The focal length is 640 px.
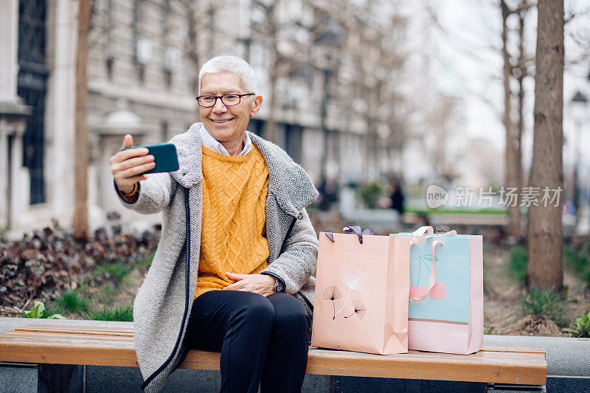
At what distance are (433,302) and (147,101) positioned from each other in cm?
1850

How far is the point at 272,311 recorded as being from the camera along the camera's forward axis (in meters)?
2.80

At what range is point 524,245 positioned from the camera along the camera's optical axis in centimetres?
980

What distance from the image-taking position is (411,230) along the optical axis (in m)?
11.6

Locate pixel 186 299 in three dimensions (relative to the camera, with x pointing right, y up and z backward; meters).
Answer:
(-0.48, -0.46, -2.87)

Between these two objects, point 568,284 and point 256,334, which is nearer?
point 256,334

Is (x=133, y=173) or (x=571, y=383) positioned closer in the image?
(x=133, y=173)

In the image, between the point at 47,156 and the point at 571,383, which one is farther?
the point at 47,156

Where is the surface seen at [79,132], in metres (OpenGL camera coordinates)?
(-2.47, 0.73, -7.34)

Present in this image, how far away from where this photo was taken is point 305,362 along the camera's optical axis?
2832 mm

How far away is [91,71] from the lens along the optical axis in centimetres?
1695

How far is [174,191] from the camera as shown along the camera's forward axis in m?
2.94

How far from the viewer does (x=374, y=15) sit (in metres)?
21.4

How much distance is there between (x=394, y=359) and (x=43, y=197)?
1450 cm

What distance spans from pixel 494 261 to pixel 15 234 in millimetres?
7515

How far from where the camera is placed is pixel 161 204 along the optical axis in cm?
280

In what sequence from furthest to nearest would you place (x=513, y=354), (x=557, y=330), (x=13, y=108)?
(x=13, y=108) → (x=557, y=330) → (x=513, y=354)

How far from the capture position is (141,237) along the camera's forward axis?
6754 mm

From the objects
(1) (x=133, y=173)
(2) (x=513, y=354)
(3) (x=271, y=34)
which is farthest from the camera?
(3) (x=271, y=34)

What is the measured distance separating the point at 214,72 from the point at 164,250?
893 millimetres

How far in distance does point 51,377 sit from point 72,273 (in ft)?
7.74

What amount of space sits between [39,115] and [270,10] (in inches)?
246

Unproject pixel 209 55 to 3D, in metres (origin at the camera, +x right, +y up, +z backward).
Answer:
(-2.29, 3.76, -17.16)
